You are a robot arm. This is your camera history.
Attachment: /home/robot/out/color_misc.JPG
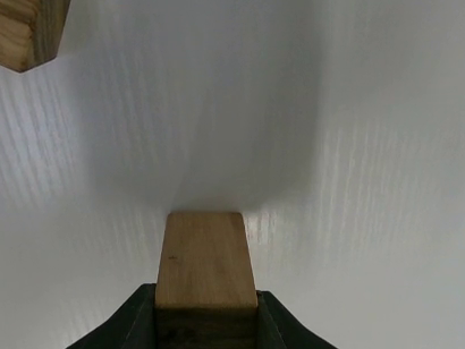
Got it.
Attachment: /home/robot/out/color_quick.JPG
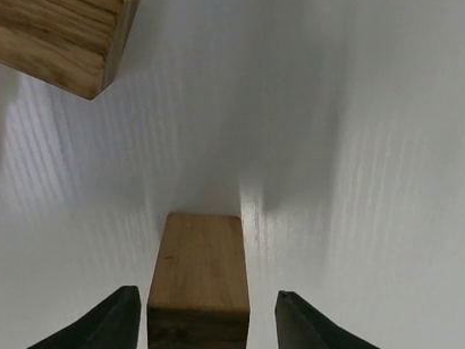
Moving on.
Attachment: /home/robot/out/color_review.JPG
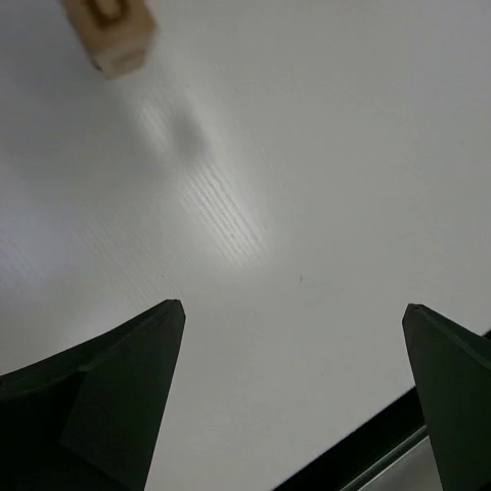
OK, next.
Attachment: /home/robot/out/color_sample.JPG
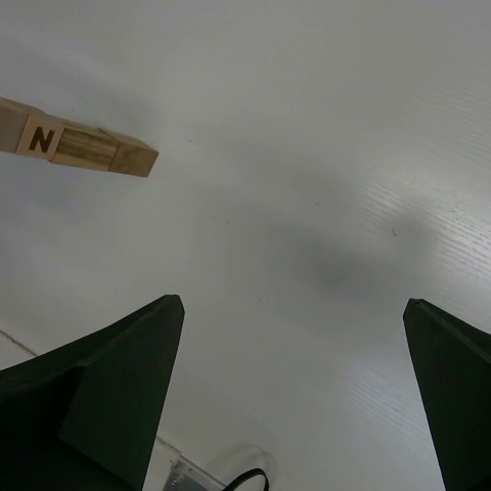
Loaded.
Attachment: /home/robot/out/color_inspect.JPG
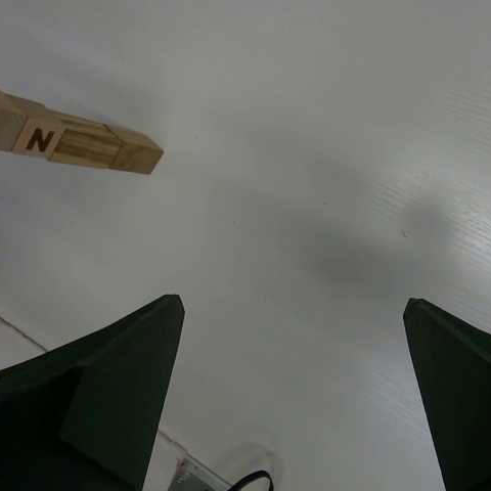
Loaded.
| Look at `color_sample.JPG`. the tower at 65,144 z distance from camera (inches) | 12.1 |
